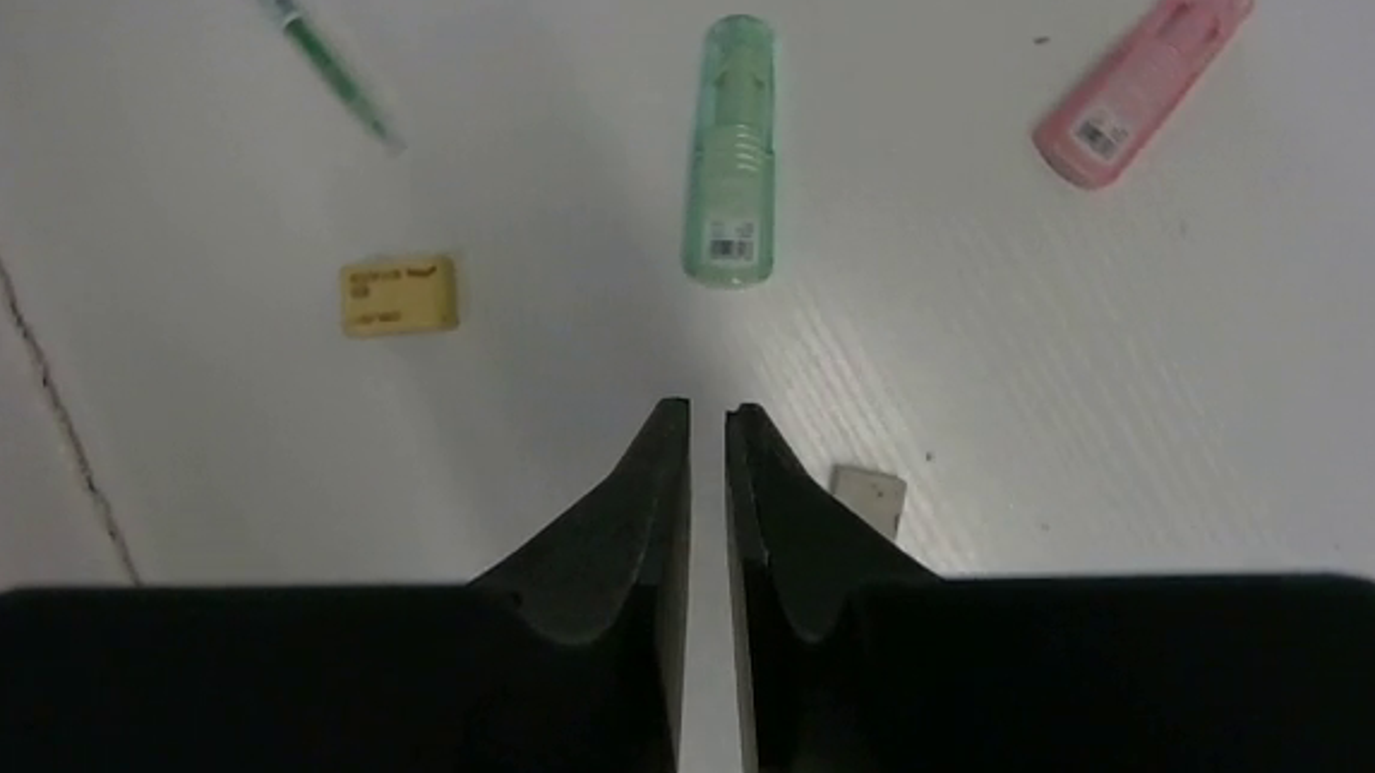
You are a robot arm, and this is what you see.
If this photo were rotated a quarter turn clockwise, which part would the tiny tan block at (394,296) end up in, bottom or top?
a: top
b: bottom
a: top
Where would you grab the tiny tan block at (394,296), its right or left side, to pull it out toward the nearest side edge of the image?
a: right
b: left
b: left
